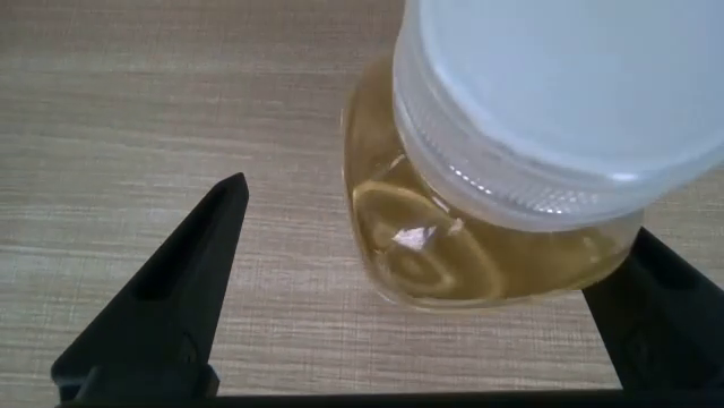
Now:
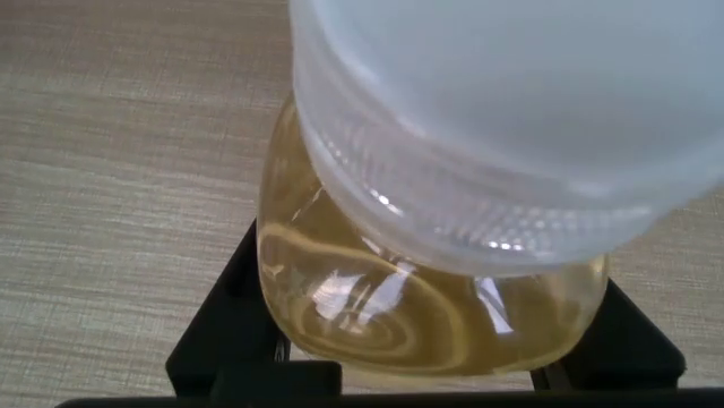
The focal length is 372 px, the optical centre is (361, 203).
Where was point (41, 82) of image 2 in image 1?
[48, 62]
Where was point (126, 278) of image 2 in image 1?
[143, 232]
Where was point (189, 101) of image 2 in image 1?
[184, 69]
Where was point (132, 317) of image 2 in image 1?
hidden
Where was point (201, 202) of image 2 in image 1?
[203, 161]
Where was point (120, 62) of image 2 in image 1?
[117, 38]
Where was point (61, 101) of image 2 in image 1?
[68, 79]
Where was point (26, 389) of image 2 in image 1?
[72, 327]
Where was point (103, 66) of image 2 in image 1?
[102, 43]
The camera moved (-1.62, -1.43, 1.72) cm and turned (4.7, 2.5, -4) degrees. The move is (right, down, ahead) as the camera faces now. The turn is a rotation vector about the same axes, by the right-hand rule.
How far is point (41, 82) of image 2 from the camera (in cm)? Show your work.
Match in image 1: (48, 62)
Lens distortion: small
Without the rotation = (48, 62) rotated by (-4.7, -2.5, 4) degrees = (39, 69)
Disparity in y = 69 - 82 = -13 px
Pixels from centre = 69 - 203 = -134 px
Depth = (focal length × move down - pixels from centre × move ahead) / disparity = (372 × (-1.43) - (-134) × 1.72) / (-13) = (-531.96 - (-230.48)) / (-13) = -301.48 / (-13) = 23.2 cm
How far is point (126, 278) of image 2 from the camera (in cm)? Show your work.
Match in image 1: (143, 232)
Lens distortion: small
Without the rotation = (143, 232) rotated by (-4.7, -2.5, 4) degrees = (116, 248)
Disparity in y = 248 - 278 = -30 px
Pixels from centre = 248 - 203 = 45 px
Depth = (focal length × move down - pixels from centre × move ahead) / disparity = (372 × (-1.43) - 45 × 1.72) / (-30) = (-531.96 - 77.4) / (-30) = -609.36 / (-30) = 20.3 cm
